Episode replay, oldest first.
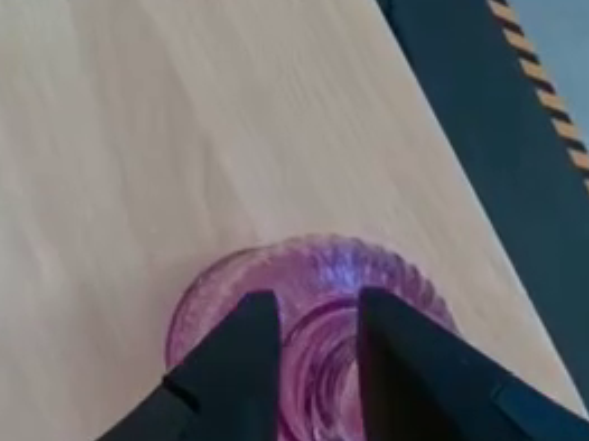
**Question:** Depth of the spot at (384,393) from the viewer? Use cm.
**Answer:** 8.9cm

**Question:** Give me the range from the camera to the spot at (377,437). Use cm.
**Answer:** 9.4cm

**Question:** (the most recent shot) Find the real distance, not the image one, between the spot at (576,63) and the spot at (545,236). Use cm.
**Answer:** 35.5cm

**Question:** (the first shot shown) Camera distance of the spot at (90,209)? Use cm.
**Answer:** 23.2cm

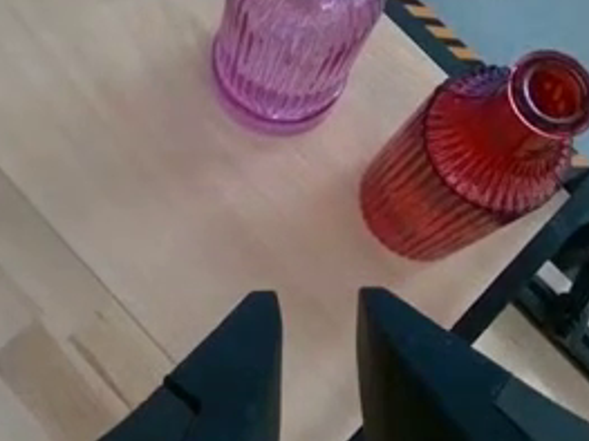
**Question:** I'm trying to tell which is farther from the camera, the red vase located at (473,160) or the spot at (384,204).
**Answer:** the spot at (384,204)

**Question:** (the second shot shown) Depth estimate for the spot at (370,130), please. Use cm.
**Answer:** 35.6cm

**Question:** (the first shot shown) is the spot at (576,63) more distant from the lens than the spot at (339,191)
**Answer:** yes

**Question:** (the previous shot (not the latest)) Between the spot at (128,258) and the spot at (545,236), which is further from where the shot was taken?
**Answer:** the spot at (545,236)

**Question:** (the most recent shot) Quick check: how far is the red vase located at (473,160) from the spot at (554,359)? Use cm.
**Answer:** 29.6cm

